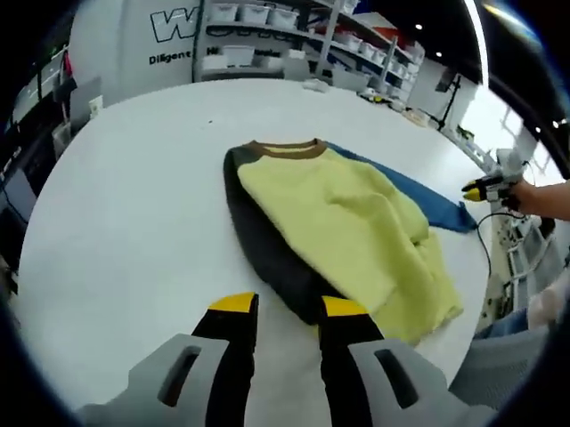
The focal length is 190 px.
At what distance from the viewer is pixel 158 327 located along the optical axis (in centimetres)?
10.3

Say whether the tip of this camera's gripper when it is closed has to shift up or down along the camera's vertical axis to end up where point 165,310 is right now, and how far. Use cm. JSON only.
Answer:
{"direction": "down", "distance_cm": 2.9}

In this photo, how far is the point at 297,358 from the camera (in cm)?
11.3

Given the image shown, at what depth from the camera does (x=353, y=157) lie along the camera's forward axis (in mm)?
323

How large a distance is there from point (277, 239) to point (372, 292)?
0.096 m

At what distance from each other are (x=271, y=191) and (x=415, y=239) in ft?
0.582

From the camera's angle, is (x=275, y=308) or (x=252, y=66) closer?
(x=275, y=308)

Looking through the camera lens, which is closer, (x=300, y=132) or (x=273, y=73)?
(x=300, y=132)

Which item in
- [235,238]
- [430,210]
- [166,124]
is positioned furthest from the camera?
[166,124]

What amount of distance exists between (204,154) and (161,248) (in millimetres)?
167

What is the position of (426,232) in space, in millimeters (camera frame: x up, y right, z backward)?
(-24, 167, -185)

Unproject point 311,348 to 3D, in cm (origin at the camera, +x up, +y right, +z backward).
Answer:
(-10.6, 1.8, -12.0)

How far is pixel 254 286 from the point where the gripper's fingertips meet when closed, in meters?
0.038

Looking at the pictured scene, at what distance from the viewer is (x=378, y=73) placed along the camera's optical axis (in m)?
2.734

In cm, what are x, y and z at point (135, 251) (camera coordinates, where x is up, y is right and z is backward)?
(-3.8, -15.2, -14.0)

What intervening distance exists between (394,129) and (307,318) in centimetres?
75.8

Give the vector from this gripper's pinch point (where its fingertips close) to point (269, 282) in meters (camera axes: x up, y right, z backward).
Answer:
(-0.007, -0.013, -0.024)

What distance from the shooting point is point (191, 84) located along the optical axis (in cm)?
62.9

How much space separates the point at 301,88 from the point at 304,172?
741 millimetres

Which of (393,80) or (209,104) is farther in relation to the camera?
(393,80)

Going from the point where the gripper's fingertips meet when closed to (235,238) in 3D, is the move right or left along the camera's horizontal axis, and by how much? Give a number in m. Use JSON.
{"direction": "left", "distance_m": 0.049}

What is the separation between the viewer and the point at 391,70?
2524mm

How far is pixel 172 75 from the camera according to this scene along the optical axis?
1520 millimetres

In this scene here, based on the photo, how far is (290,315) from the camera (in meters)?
0.137

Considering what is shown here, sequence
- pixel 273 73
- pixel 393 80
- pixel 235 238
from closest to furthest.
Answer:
pixel 235 238 → pixel 273 73 → pixel 393 80

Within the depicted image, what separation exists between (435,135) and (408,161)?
0.972m

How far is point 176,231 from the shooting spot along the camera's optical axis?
167mm
